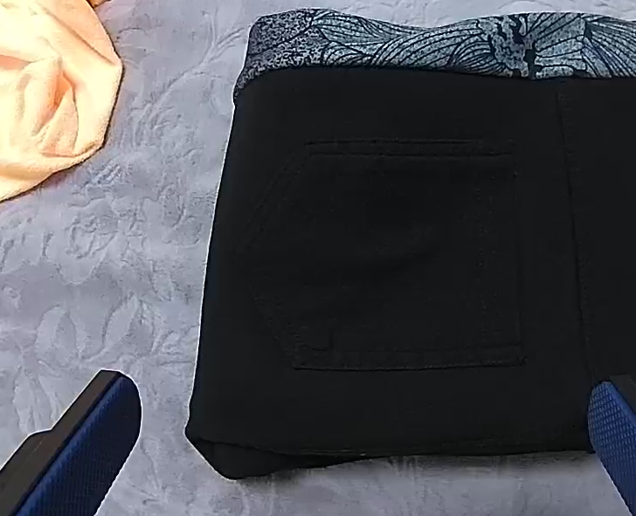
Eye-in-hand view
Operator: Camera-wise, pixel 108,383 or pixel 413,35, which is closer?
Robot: Pixel 108,383
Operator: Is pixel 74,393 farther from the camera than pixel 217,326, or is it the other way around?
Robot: Pixel 74,393
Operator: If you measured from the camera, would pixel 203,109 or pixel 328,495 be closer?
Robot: Pixel 328,495
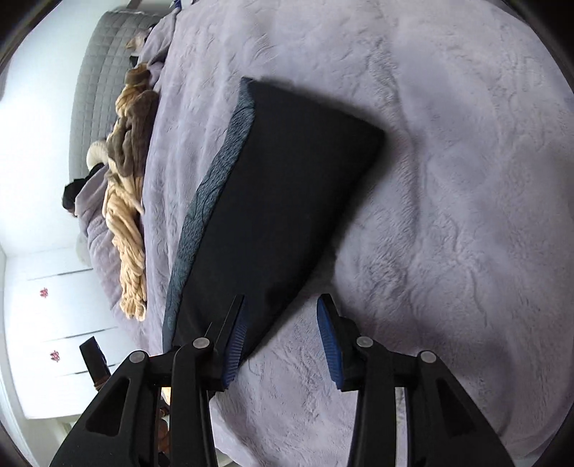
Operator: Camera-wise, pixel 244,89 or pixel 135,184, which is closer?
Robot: Pixel 244,89
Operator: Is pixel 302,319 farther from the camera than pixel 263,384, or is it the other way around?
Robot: Pixel 263,384
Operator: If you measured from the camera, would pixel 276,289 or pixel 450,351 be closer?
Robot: Pixel 450,351
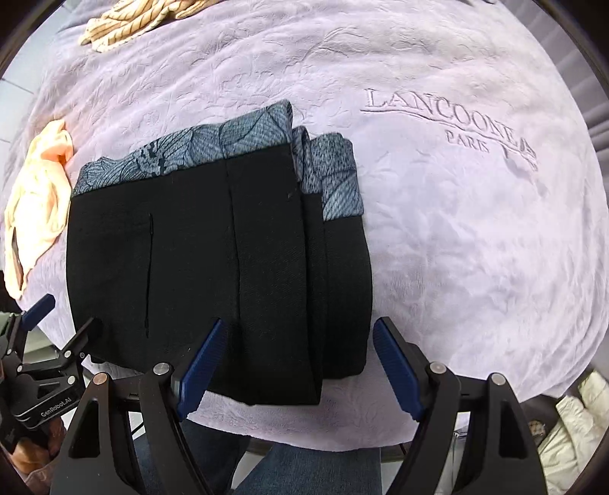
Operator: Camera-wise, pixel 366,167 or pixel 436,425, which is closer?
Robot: Pixel 436,425
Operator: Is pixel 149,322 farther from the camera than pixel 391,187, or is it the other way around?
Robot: Pixel 391,187
